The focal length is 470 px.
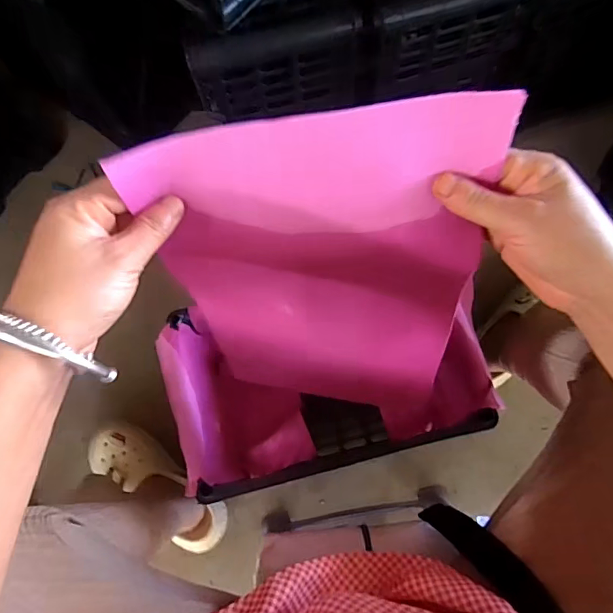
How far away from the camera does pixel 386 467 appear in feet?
2.51

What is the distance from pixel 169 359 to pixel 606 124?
1004mm

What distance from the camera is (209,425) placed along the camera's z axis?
67.5cm

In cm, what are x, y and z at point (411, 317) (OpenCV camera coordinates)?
(9.6, 1.0, 43.4)

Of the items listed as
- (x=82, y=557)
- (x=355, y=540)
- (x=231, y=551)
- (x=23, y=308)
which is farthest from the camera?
(x=231, y=551)

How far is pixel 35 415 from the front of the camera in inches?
9.74

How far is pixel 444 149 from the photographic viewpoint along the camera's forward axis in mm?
276

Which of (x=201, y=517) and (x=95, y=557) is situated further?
(x=201, y=517)

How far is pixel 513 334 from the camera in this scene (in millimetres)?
693

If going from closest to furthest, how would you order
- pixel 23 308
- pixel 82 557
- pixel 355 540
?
pixel 23 308, pixel 82 557, pixel 355 540

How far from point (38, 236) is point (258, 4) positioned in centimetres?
49.4

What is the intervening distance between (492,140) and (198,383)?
20.04 inches

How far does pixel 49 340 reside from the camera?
23.7 centimetres

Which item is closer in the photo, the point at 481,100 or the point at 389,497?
the point at 481,100

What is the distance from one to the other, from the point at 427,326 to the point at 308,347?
133 millimetres

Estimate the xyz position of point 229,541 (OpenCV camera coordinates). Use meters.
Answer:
(-0.124, 0.380, 0.766)

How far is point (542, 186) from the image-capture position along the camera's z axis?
277mm

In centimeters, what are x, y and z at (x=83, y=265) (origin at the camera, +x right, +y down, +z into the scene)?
(-11.8, -2.2, 25.1)

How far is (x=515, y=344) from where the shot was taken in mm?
676

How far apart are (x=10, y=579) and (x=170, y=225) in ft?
0.93

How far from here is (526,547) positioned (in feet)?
1.32
